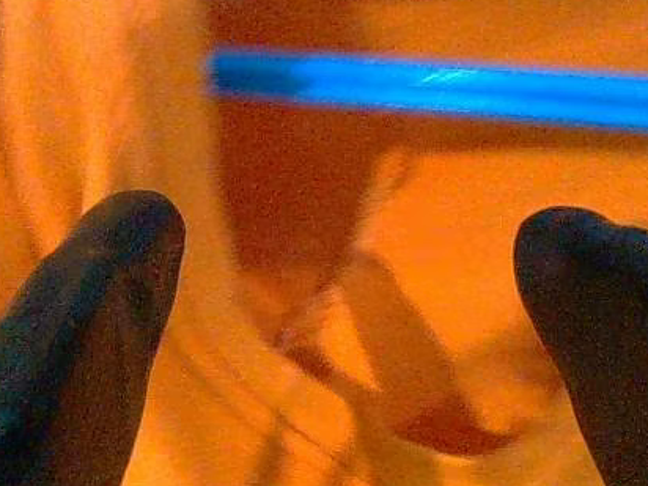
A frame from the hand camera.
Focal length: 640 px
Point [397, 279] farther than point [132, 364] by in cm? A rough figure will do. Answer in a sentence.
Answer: Point [397, 279] sits 6cm further back.
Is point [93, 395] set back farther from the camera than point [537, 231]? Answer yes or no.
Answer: no
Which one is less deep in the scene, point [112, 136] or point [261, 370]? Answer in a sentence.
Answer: The closer one is point [112, 136].
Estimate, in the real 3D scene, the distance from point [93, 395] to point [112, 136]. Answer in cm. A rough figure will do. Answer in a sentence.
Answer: They're about 4cm apart.
